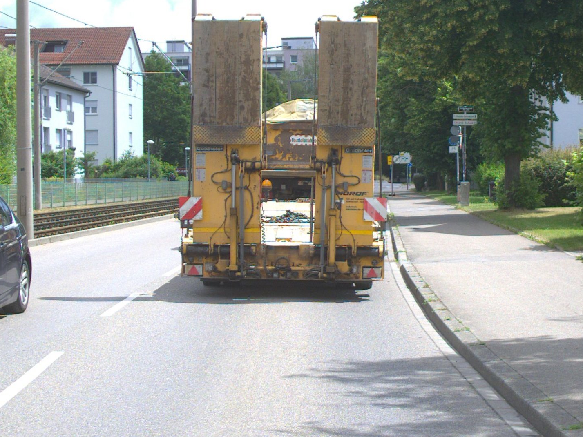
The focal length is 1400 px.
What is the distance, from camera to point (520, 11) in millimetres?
44030

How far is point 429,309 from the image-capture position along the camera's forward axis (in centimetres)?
1629

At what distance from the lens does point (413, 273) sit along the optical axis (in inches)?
850

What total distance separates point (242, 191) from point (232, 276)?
1.10 metres

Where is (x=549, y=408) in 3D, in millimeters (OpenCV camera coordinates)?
(1624, 1189, 8846)

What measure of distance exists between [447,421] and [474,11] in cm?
3517

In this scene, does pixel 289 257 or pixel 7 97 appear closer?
pixel 289 257

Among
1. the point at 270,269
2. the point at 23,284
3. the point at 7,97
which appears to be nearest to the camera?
the point at 23,284

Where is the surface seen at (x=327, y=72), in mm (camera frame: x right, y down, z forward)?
(421, -1723, 16647)

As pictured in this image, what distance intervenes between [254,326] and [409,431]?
5.58 m

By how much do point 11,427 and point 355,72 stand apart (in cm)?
917

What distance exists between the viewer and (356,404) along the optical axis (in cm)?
952

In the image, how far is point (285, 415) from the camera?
29.4 feet

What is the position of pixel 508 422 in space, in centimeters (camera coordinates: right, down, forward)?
(138, 129, 890)

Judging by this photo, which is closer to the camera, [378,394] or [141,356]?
[378,394]

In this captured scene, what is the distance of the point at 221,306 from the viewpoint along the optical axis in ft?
53.7

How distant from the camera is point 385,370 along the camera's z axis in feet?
36.5

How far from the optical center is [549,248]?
25133 millimetres

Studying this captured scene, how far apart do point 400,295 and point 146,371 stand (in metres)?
7.38

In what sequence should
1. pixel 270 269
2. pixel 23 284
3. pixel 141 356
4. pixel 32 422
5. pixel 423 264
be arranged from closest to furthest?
pixel 32 422 < pixel 141 356 < pixel 23 284 < pixel 270 269 < pixel 423 264

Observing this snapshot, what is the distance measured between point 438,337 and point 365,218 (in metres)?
3.62

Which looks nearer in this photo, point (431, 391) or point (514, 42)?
point (431, 391)

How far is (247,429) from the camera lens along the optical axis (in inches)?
332
